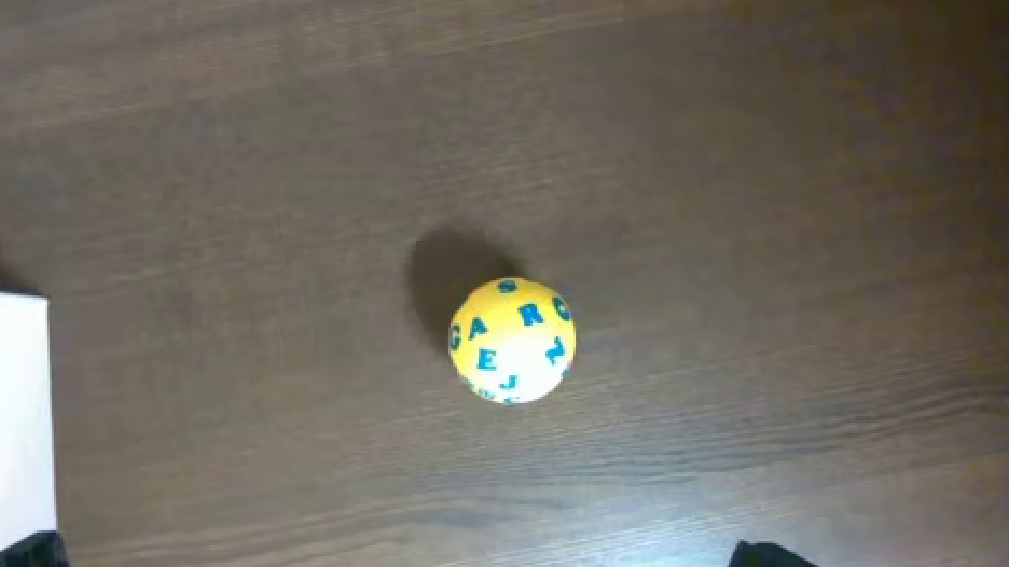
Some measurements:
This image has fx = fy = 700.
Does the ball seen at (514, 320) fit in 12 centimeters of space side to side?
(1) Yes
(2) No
1
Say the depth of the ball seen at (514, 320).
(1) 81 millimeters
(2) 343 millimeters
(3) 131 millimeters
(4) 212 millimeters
2
